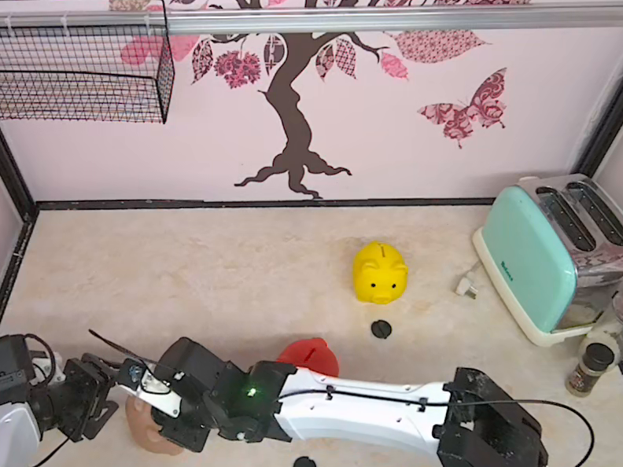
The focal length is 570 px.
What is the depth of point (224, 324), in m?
1.041
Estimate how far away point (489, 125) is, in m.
1.160
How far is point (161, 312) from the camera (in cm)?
106.8
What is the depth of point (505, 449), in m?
0.524
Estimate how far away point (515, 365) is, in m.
1.015
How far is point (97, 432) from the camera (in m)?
0.807
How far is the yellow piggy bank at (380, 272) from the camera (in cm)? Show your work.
Edge pixels: (380, 240), (380, 304)
True span: about 11.6 cm
Span in the image = 304 - 240 = 64 px
Depth = focal length * true span / span in the image = 570 * 11.6 / 64 = 103.3 cm
